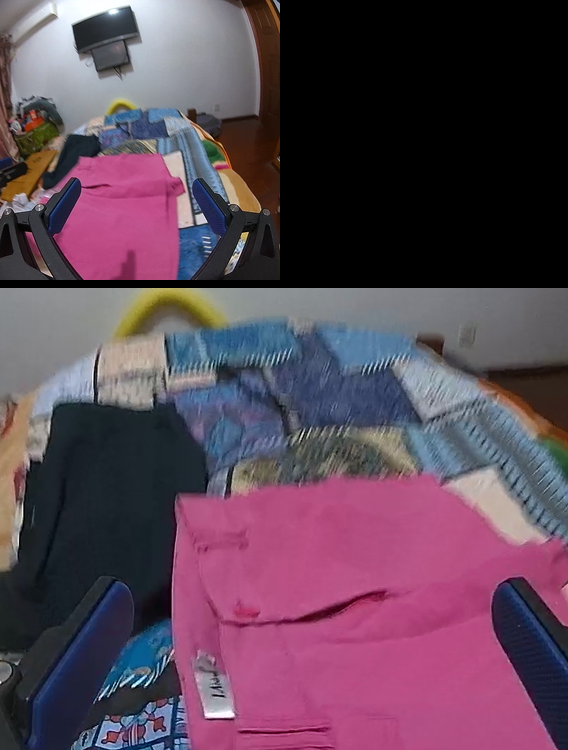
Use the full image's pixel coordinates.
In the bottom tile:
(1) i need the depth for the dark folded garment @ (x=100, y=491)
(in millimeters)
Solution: around 455 mm
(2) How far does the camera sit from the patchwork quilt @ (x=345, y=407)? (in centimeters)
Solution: around 67 cm
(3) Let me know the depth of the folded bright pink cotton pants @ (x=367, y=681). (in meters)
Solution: around 0.25 m
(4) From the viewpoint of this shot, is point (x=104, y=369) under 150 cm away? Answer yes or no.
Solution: yes
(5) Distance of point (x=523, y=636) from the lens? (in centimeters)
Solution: around 9 cm
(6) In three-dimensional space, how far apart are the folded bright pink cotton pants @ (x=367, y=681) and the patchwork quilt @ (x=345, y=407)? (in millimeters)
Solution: around 505 mm
